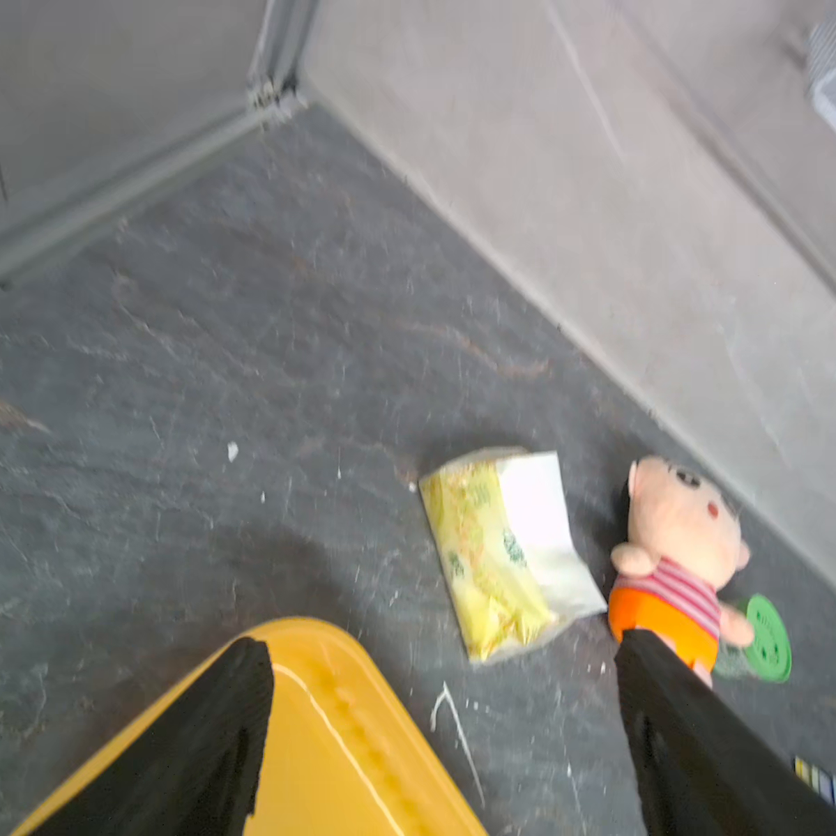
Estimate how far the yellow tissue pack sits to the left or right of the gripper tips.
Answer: Right by 50 millimetres.
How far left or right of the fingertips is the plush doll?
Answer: Right by 201 millimetres.
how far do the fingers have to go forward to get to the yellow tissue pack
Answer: 171 millimetres.
